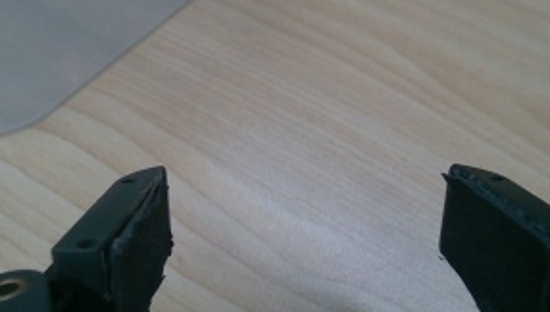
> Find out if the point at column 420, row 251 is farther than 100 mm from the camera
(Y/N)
Y.
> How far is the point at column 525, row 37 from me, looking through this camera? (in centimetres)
Approximately 20.0 cm.
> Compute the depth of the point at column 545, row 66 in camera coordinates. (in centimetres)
Roughly 19.0 cm from the viewpoint.
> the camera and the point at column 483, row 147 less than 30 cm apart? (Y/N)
Y.
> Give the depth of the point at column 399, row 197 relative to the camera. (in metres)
0.152 m, roughly.
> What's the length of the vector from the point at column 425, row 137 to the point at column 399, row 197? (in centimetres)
My estimate is 3.1 cm.
